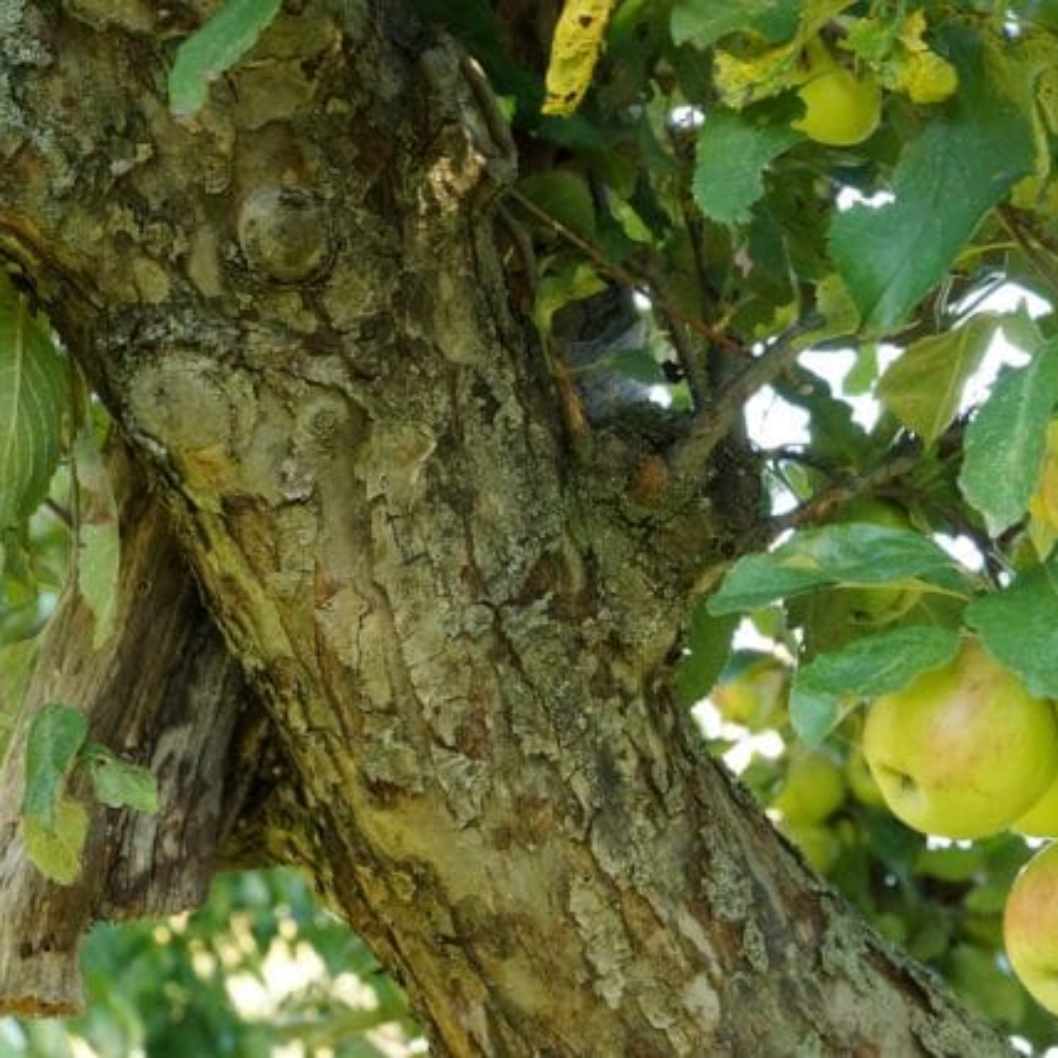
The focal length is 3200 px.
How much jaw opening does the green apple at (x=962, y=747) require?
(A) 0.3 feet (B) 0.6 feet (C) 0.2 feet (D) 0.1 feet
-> C
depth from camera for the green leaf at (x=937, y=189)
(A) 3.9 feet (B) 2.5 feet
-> A
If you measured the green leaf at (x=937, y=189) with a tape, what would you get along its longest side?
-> 0.3 feet
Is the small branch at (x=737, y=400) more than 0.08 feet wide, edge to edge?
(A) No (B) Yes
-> A
